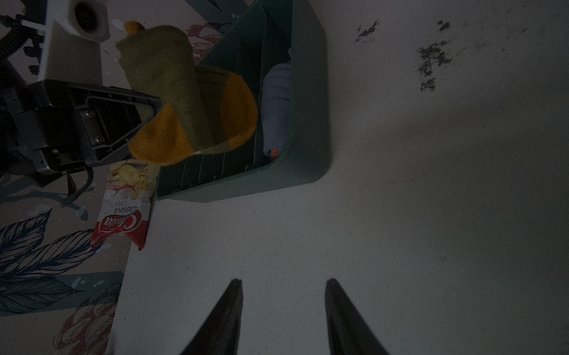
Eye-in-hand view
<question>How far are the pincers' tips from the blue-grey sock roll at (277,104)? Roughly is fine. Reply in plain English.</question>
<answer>My estimate: 15 cm.</answer>
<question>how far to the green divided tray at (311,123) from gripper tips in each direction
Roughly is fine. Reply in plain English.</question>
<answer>Move 3 cm to the right, 4 cm up and 13 cm forward.</answer>
